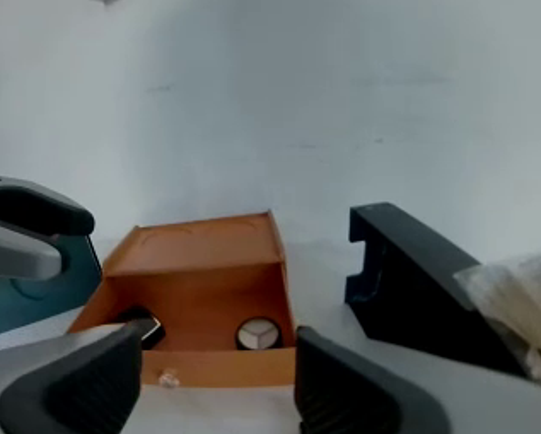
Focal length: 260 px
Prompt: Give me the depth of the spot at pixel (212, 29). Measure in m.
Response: 0.355

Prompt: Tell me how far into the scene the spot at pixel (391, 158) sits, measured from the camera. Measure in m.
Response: 0.371

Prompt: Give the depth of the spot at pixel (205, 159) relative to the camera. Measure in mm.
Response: 450

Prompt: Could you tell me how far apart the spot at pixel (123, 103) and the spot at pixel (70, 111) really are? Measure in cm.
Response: 19.7

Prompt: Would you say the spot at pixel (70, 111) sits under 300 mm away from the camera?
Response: No.

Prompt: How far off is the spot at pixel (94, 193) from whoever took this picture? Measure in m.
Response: 0.567

